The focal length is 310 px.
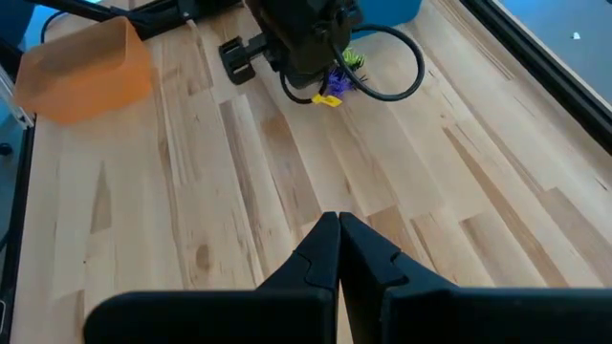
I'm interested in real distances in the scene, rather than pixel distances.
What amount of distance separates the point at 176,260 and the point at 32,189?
0.28 m

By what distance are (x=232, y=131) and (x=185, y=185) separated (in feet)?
0.33

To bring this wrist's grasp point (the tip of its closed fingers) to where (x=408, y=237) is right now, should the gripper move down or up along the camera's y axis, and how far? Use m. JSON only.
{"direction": "down", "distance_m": 0.054}

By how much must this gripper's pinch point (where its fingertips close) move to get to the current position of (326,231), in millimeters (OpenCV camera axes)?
(-7, -2, -22)

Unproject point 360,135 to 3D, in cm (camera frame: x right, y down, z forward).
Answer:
(6.4, -4.8, 40.6)

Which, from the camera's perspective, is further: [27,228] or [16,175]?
[16,175]

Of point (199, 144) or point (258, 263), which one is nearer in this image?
point (258, 263)

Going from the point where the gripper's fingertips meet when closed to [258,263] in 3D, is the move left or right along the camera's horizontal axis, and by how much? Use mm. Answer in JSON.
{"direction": "left", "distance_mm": 72}

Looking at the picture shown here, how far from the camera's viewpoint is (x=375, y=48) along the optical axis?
46.8cm

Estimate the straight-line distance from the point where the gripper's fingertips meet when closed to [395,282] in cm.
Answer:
4.9

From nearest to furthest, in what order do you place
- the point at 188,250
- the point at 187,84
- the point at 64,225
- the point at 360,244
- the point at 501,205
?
the point at 360,244 → the point at 501,205 → the point at 188,250 → the point at 64,225 → the point at 187,84

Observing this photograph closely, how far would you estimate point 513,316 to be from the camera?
0.114ft

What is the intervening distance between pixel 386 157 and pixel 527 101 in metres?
0.19

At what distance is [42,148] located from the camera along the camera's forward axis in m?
0.50

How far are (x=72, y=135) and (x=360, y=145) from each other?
0.46 meters

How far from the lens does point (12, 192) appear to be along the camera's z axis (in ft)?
1.53

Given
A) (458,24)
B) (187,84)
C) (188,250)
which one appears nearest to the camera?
(188,250)

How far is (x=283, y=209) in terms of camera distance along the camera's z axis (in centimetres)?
37.9

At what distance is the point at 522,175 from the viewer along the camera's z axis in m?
0.35

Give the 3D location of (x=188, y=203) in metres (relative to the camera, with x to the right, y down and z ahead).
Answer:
(-0.162, 0.041, 0.406)

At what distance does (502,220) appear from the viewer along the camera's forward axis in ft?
1.08

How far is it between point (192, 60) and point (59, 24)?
13.91 inches

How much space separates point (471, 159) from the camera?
0.36 meters

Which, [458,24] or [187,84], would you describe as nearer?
[458,24]

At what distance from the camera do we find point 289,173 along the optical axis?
1.311ft

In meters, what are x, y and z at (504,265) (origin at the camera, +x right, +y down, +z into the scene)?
(0.194, 0.094, 0.311)

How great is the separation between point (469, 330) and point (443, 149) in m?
0.37
